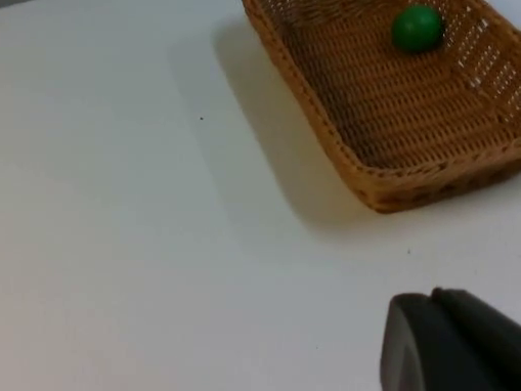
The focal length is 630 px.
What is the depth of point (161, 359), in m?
0.43
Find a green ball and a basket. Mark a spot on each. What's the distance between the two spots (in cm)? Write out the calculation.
Green ball: at (417, 30), depth ≈ 58.2 cm
Basket: at (417, 130), depth ≈ 54.0 cm
Gap across the image ≈ 9.5 cm
Depth gap = 58.2 - 54.0 = 4.2 cm
Total distance = √(gap across the image² + depth gap²) = √(9.5² + 4.2²) = 10.4 cm
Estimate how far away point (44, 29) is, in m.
0.71
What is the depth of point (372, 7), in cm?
65.3
